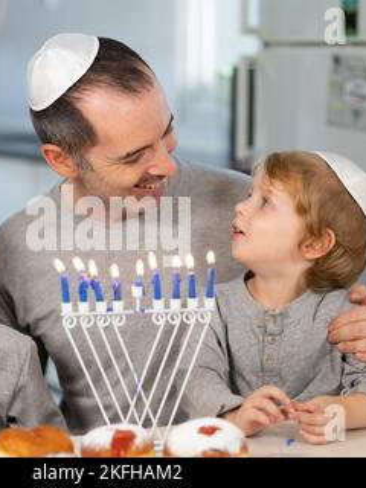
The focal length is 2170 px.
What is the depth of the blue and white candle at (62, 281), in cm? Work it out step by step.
Edge pixels: (58, 258), (67, 303)
True size ~ 5.7 cm
Size in the image = sqrt((67 - 58)**2 + (303 - 258)**2) = 46 px
Distance = focal length * true size / size in the image = 2170 * 5.7 / 46 = 268.9 cm
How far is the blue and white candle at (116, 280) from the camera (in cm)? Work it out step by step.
Edge pixels: (114, 263), (116, 301)
True size ~ 4.7 cm
Size in the image = sqrt((116 - 114)**2 + (301 - 263)**2) = 38 px
Distance = focal length * true size / size in the image = 2170 * 4.7 / 38 = 268.4 cm
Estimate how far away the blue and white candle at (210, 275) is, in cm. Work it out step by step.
Edge pixels: (211, 251), (209, 299)
True size ~ 6.2 cm
Size in the image = sqrt((211 - 209)**2 + (299 - 251)**2) = 48 px
Distance = focal length * true size / size in the image = 2170 * 6.2 / 48 = 280.3 cm
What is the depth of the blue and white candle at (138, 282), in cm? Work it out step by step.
Edge pixels: (138, 259), (138, 312)
True size ~ 6.4 cm
Size in the image = 312 - 259 = 53 px
Distance = focal length * true size / size in the image = 2170 * 6.4 / 53 = 262.0 cm
